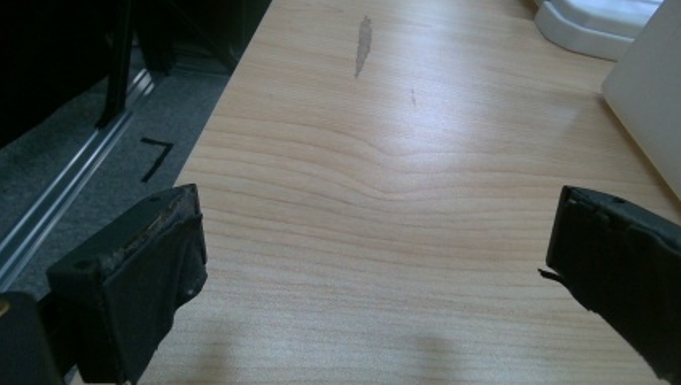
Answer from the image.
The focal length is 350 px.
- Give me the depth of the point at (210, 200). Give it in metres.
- 0.14 metres
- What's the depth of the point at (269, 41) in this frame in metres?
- 0.22 metres
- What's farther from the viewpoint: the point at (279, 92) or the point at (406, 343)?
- the point at (279, 92)
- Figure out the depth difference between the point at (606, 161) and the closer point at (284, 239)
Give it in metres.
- 0.06 metres
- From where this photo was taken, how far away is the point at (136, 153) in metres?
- 0.92 metres
